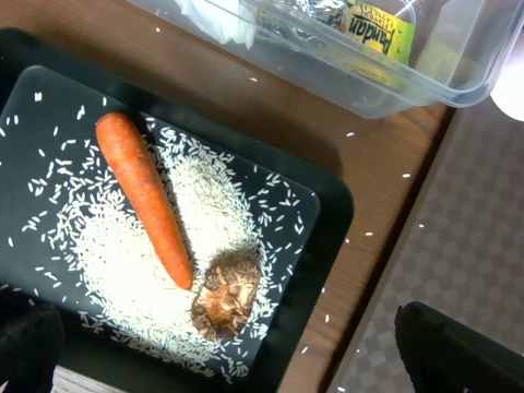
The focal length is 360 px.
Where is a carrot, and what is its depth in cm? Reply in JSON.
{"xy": [120, 141], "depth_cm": 23.8}
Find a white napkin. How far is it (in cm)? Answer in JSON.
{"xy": [217, 21], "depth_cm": 24.2}
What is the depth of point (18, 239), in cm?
25.9
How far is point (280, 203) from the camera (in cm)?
27.7
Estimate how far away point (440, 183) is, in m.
0.288
